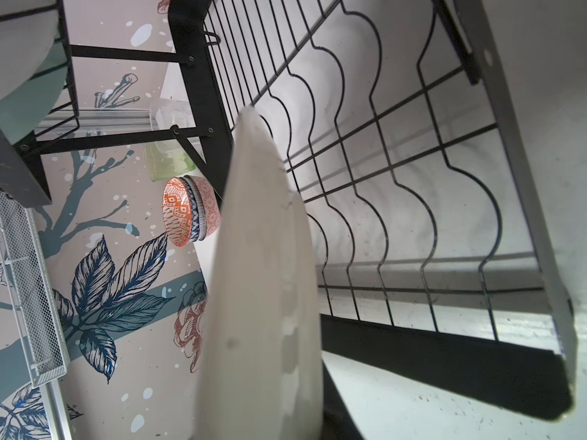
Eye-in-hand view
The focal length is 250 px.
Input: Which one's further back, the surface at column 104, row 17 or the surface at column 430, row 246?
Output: The surface at column 104, row 17
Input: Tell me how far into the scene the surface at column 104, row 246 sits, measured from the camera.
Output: 24.2 inches
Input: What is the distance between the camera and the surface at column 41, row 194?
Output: 6.9 inches
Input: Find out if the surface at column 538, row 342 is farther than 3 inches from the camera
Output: Yes
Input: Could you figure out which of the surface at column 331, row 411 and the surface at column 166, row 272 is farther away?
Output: The surface at column 166, row 272
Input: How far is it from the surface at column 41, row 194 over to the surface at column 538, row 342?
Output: 14.4 inches
